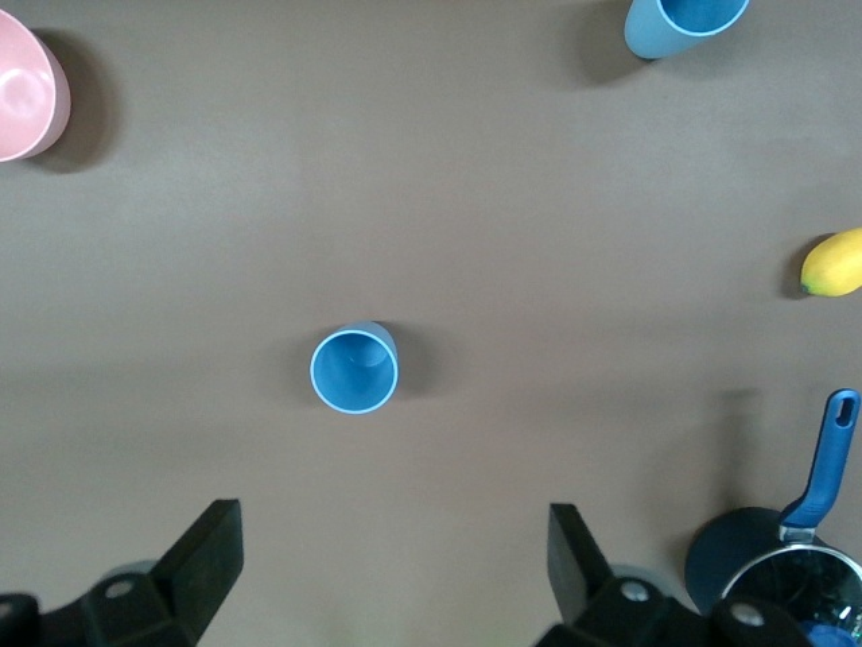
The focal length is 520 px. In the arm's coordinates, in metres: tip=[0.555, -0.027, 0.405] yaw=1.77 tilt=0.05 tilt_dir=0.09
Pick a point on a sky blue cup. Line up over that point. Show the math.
Sky blue cup: pixel (354, 368)
Spot straight below the gripper: (422, 318)
Gap right in the image: about -0.074 m
Gap up in the image: about -0.051 m
Image right, in the arm's axes = (cos(yaw), sin(yaw)) = (cos(1.77), sin(1.77)) = (-0.198, 0.980)
Image up, in the arm's axes = (-sin(yaw), cos(yaw)) = (-0.980, -0.198)
Move = gap right * image right + gap up * image up = -0.074 * (-0.198, 0.980) + (-0.051) * (-0.980, -0.198) = (0.065, -0.062) m
Goal = tip + move = (0.555, -0.027) + (0.065, -0.062) = (0.620, -0.089) m
Length of the move = sqrt(0.065^2 + (-0.062)^2) = 0.090 m
Already lined up (within 0.02 m)? 0.090 >= 0.02, so no
